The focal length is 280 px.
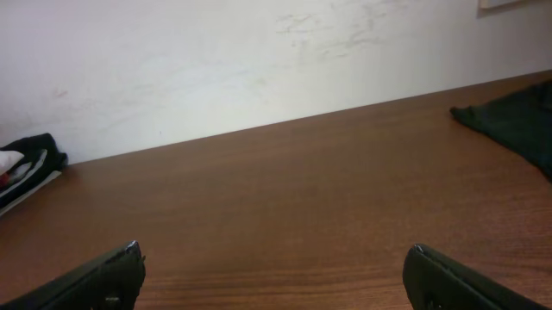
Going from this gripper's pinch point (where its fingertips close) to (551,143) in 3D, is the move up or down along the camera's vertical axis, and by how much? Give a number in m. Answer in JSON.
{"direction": "up", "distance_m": 0.049}

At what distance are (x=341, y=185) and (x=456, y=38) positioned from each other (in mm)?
393

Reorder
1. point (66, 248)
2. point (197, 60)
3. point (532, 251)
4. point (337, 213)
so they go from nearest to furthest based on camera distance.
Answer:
point (532, 251)
point (337, 213)
point (66, 248)
point (197, 60)

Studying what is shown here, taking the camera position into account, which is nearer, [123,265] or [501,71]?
[123,265]

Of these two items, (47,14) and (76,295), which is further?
(47,14)

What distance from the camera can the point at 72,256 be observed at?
0.40 metres

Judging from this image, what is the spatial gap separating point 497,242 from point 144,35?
649 millimetres

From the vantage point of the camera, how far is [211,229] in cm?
38.1

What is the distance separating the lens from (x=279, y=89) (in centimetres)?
60.4

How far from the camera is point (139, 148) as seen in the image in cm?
69.9

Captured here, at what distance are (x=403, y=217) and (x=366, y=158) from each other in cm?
13.4

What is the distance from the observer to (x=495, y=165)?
1.163ft

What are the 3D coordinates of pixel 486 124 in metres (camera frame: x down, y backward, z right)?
(-0.046, -0.429, 0.329)

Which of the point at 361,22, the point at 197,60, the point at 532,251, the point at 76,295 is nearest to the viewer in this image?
the point at 76,295

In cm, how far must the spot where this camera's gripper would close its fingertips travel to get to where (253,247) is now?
25.4

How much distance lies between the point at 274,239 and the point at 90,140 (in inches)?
23.60

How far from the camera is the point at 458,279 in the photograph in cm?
6.9

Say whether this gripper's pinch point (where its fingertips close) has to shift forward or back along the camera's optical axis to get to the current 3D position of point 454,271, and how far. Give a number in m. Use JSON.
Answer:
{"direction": "back", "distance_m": 0.023}

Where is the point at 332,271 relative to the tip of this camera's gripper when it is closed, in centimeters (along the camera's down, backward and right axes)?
(8.4, -18.6, 6.0)

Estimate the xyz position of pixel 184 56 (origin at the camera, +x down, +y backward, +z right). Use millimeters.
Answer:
(-203, -579, -185)

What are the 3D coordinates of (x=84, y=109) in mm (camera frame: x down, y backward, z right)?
(-104, -654, -447)

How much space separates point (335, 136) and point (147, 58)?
1.382ft

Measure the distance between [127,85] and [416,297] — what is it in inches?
26.65

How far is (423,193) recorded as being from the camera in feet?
1.13

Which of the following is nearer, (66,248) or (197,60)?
(66,248)

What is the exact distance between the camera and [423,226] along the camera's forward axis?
0.988 feet

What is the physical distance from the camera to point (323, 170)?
0.44 metres
